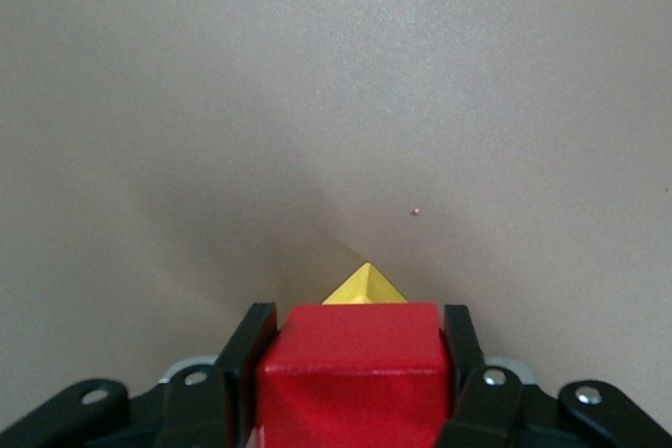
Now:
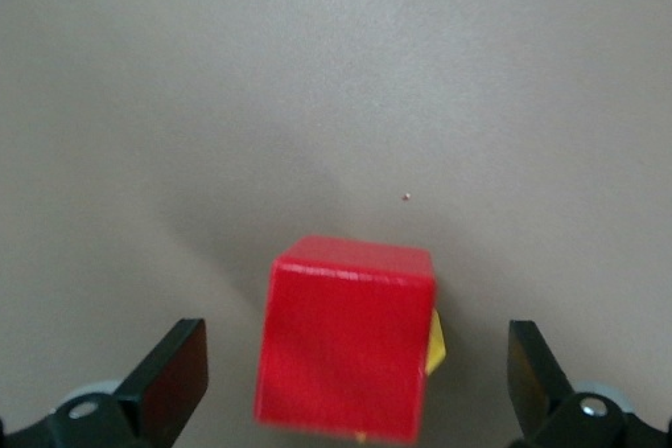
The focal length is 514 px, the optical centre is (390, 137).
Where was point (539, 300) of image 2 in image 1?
[548, 329]
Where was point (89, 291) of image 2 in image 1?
[64, 292]
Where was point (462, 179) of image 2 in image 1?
[476, 196]
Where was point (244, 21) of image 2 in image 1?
[250, 10]
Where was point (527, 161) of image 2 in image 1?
[546, 182]
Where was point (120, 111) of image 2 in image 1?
[108, 99]
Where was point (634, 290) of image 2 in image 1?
[649, 324]
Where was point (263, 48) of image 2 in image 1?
[269, 40]
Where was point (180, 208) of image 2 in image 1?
[168, 208]
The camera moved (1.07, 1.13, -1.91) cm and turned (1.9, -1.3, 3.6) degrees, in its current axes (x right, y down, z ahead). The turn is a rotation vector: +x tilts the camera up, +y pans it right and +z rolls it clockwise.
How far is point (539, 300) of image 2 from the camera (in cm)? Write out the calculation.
Match in image 1: (548, 329)
Lens distortion: small
Corrected for the turn = (548, 329) rotated by (-1.9, 1.3, -3.6) degrees = (576, 339)
Disparity in y = 339 - 300 = 39 px
Pixels from centre = 339 - 137 = 202 px
Depth = (focal length * move down - pixels from centre * move ahead) / disparity = (514 * 1.13 - 202 * (-1.91)) / 39 = (580.82 - (-385.82)) / 39 = 966.64 / 39 = 24.8 cm
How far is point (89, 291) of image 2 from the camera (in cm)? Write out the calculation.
Match in image 1: (64, 292)
Lens distortion: small
Corrected for the turn = (64, 292) rotated by (-1.9, 1.3, -3.6) degrees = (87, 328)
Disparity in y = 328 - 291 = 37 px
Pixels from centre = 328 - 137 = 191 px
Depth = (focal length * move down - pixels from centre * move ahead) / disparity = (514 * 1.13 - 191 * (-1.91)) / 37 = (580.82 - (-364.81)) / 37 = 945.63 / 37 = 25.6 cm
